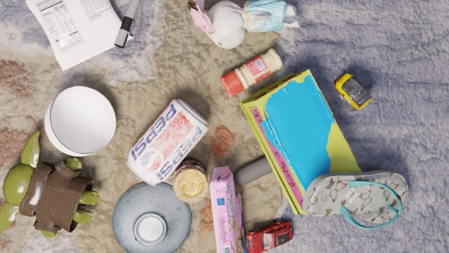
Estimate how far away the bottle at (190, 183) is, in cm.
105.3
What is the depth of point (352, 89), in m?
1.082
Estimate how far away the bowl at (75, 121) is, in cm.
103.7
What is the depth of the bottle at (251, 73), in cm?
108.9
